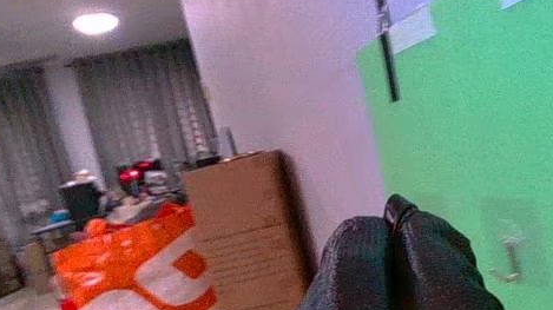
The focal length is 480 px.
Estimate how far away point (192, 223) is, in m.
0.957
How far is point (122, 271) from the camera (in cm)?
95.2
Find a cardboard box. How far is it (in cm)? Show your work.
Location: (241, 199)
Edges: (210, 271), (303, 246)
Span in the image = √((303 - 210)² + (271 - 246)²) = 96 px
Real span ≈ 18.2 cm
Depth = focal length × real span / span in the image = 480 × 18.2 / 96 = 91.0 cm
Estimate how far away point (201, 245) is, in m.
0.909
